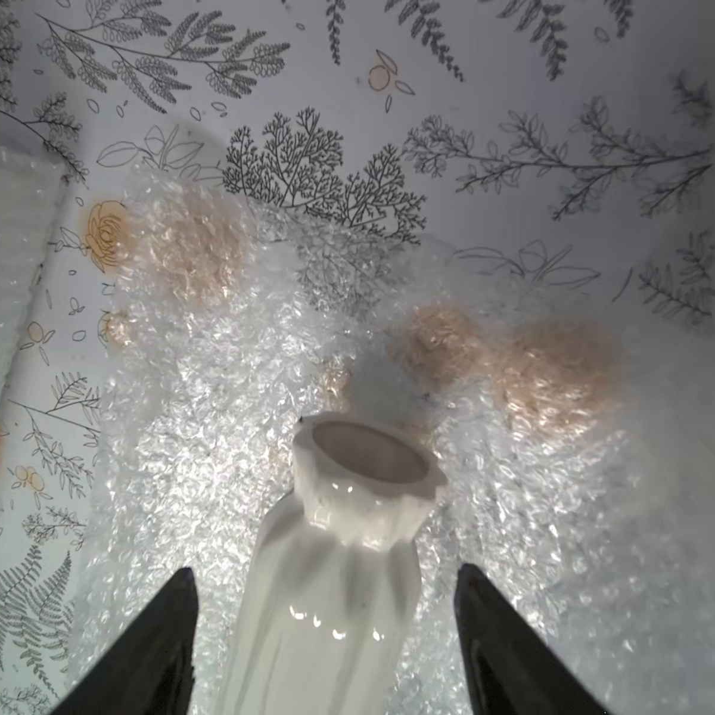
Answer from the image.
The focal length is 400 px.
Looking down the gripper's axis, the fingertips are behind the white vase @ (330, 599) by 1.1 cm.
